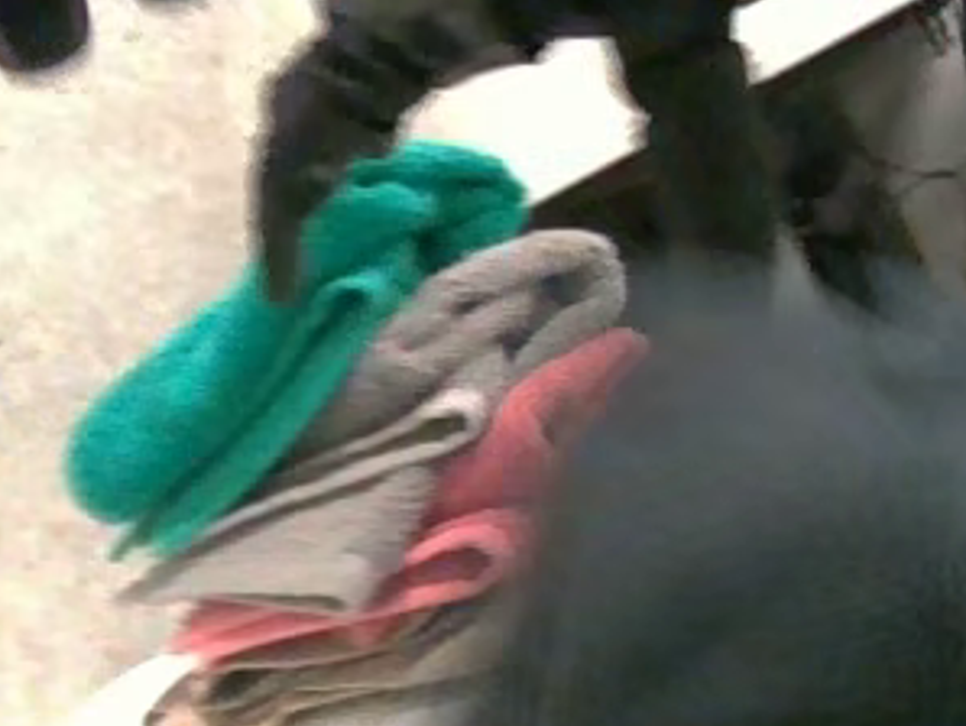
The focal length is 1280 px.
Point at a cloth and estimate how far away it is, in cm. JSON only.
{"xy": [322, 533], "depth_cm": 48.5}
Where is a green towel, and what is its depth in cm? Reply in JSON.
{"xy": [179, 439], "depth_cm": 52.8}
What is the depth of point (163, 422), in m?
0.528
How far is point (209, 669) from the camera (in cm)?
56.3
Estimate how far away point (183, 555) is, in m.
0.555
